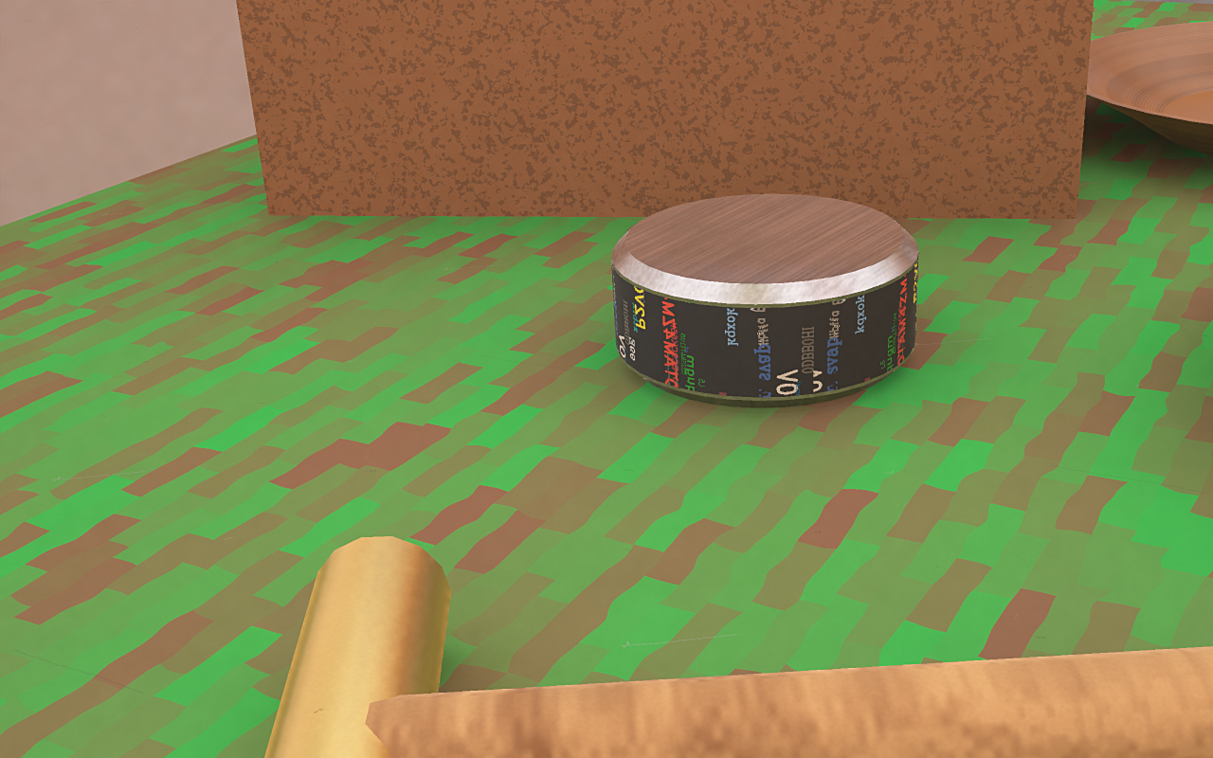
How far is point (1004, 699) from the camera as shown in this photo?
23.3 centimetres

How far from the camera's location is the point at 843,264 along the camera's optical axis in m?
0.39

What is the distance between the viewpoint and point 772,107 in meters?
0.52

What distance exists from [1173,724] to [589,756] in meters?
0.09

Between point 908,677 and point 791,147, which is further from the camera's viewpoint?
point 791,147

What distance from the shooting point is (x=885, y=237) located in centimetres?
40.5

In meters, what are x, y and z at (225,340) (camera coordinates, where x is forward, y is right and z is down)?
(0.456, -0.117, -0.012)

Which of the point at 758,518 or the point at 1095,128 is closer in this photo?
the point at 758,518

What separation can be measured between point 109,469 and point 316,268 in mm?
149

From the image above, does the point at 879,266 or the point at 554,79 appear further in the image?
the point at 554,79

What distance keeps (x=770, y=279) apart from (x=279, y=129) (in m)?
0.25

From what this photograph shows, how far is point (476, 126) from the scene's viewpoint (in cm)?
54.3

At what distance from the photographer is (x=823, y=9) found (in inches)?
19.82

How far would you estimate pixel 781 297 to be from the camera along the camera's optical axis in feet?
1.23

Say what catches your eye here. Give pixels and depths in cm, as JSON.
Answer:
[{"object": "can", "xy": [765, 299], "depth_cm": 37.6}]

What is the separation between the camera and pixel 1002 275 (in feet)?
1.55

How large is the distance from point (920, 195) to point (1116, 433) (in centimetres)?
17.6

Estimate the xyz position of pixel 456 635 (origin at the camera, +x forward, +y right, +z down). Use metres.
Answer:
(0.301, -0.031, 0.052)
